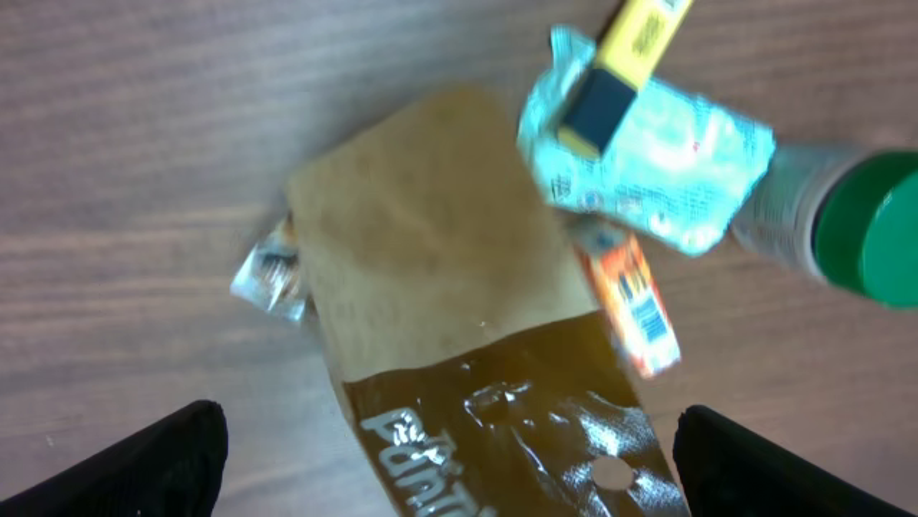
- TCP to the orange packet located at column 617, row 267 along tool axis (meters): 0.116
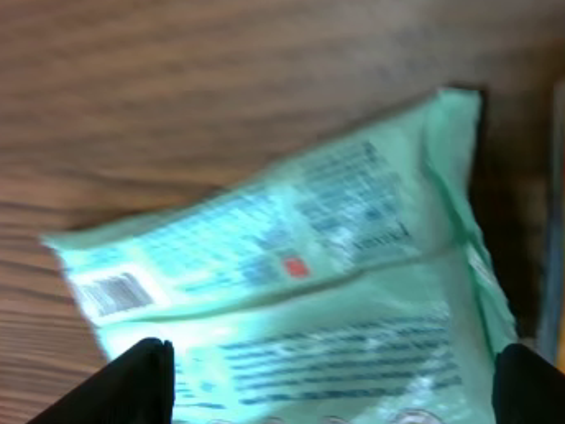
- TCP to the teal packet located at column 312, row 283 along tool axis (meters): 0.035
